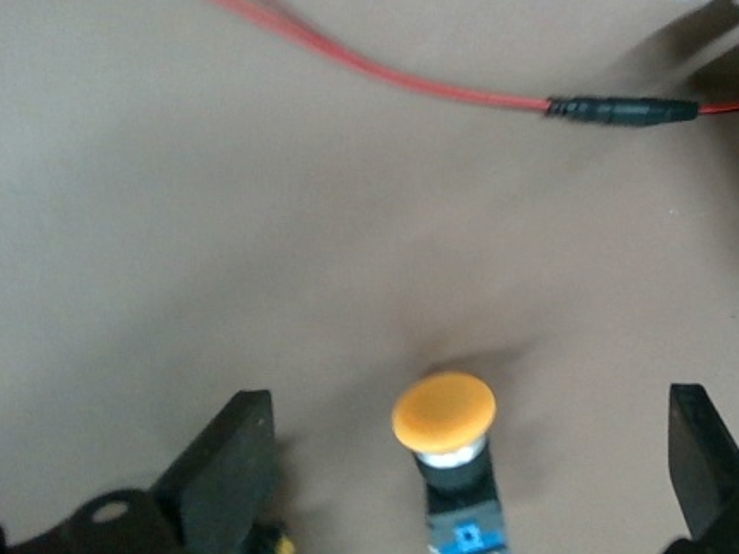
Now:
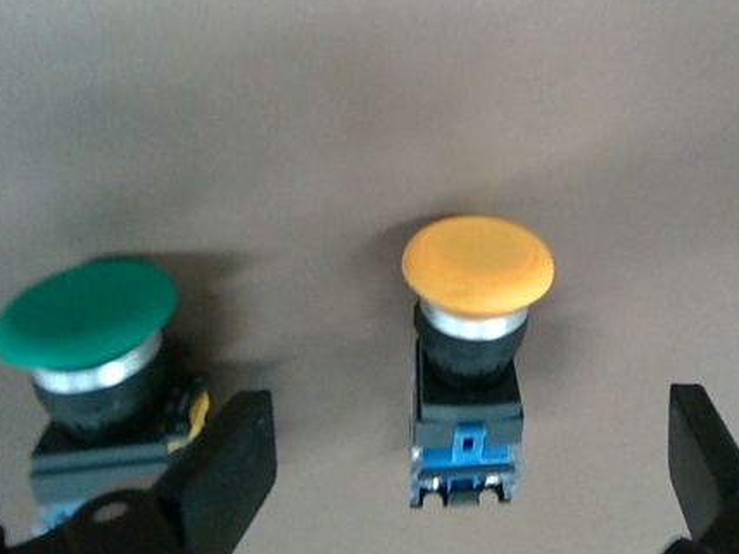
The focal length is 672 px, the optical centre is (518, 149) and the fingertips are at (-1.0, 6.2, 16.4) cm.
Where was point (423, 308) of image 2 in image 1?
[416, 451]
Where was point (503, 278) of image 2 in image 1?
[463, 419]
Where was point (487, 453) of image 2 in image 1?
[483, 539]
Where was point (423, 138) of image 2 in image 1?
[393, 331]
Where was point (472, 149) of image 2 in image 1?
[428, 329]
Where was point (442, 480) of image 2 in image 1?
out of view
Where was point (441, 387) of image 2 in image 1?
[442, 500]
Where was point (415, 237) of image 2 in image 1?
[399, 406]
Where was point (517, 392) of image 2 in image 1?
[494, 492]
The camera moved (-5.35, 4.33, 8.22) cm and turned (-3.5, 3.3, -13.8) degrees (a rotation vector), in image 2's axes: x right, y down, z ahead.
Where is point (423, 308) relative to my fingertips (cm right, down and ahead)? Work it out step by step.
Match in image 1: (416, 451)
Lens distortion: small
Corrected for the turn = (416, 451) rotated by (3.5, -3.3, 13.8) degrees = (315, 370)
Shift in x = 315 - 423 = -108 px
Pixels from centre = 315 - 518 = -203 px
Depth = (focal length * move right - pixels from centre * move ahead) / shift = (672 * (-5.35) - (-203) * 8.22) / (-108) = (-3595.2 - (-1668.66)) / (-108) = -1926.54 / (-108) = 17.8 cm
Right of the camera = (x - centre x) * depth / focal length = (423 - 518) * 17.8 / 672 = -2.5 cm
Down from the camera = (y - centre y) * depth / focal length = (308 - 149) * 17.8 / 672 = 4.2 cm
Offset = (right, down, depth) - fingertips = (-2.5, 4.2, 17.8) - (-1.0, 6.2, 16.4) = (-1.5, -2.0, 1.4) cm
Would closing now pinch that exact spot? no
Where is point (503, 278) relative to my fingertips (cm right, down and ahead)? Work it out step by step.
Match in image 1: (463, 419)
Lens distortion: small
Corrected for the turn = (463, 419) rotated by (3.5, -3.3, 13.8) degrees = (368, 350)
Shift in x = 368 - 503 = -135 px
Pixels from centre = 368 - 518 = -150 px
Depth = (focal length * move right - pixels from centre * move ahead) / shift = (672 * (-5.35) - (-150) * 8.22) / (-135) = (-3595.2 - (-1233)) / (-135) = -2362.2 / (-135) = 17.5 cm
Right of the camera = (x - centre x) * depth / focal length = (503 - 518) * 17.5 / 672 = -0.4 cm
Down from the camera = (y - centre y) * depth / focal length = (278 - 149) * 17.5 / 672 = 3.4 cm
Offset = (right, down, depth) - fingertips = (-0.4, 3.4, 17.5) - (-1.0, 6.2, 16.4) = (0.6, -2.8, 1.1) cm
Would closing now pinch that exact spot? no
